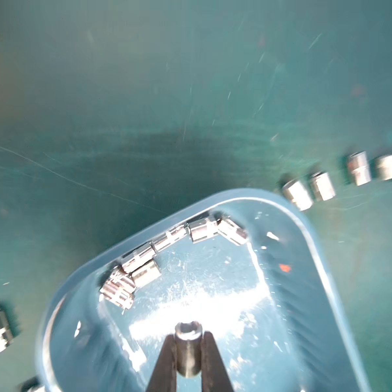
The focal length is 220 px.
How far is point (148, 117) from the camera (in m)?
0.17
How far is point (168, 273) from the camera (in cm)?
18.2
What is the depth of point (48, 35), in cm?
15.1
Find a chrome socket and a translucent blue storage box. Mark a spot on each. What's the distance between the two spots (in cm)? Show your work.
Chrome socket: pixel (188, 356), depth ≈ 8.3 cm
Translucent blue storage box: pixel (316, 244), depth ≈ 12.8 cm
Offset across the image ≈ 8.1 cm
Depth offset = 12.8 - 8.3 = 4.5 cm
Total distance = sqrt(offset across the image^2 + depth offset^2) = sqrt(8.1^2 + 4.5^2) = 9.3 cm
